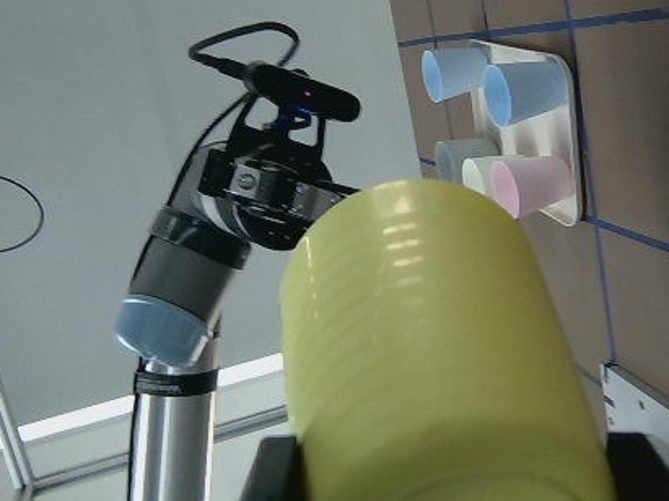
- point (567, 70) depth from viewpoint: 33.8 inches.
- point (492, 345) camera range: 5.6 inches.
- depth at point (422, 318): 5.9 inches.
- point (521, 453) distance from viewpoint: 5.0 inches.
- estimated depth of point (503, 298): 6.1 inches.
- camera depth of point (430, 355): 5.6 inches.
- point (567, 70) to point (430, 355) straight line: 31.3 inches.
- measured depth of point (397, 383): 5.5 inches.
